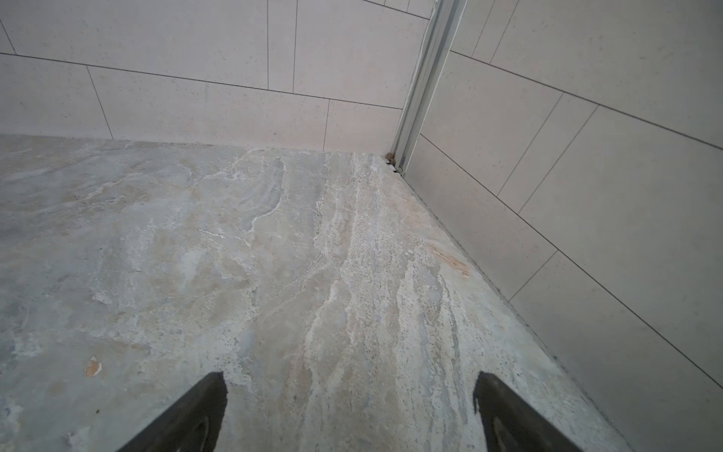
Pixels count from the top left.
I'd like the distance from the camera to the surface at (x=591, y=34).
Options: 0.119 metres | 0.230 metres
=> 0.230 metres
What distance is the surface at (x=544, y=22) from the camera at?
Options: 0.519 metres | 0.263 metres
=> 0.263 metres
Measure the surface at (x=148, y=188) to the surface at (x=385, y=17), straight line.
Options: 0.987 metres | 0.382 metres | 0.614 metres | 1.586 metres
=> 0.382 metres
